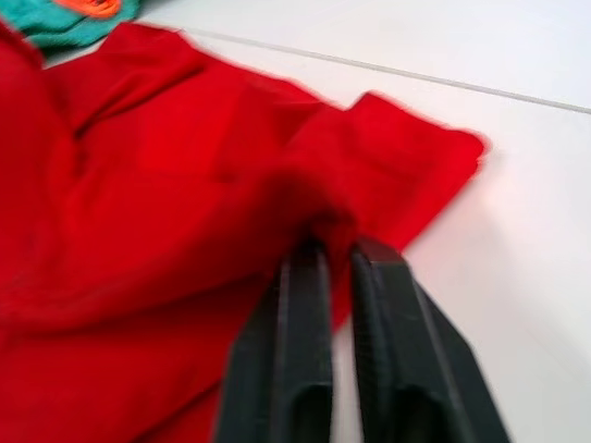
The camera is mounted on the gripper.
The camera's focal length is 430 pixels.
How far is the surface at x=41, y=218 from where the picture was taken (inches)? Roughly 6.6in.
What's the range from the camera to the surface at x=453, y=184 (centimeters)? Roughly 13.6cm.
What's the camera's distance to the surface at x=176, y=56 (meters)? Roughly 0.245m.
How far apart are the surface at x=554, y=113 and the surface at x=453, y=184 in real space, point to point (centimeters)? Roughly 6.1cm.
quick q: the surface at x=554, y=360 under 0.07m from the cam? Nope.
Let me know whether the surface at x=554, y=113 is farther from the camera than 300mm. Nope.
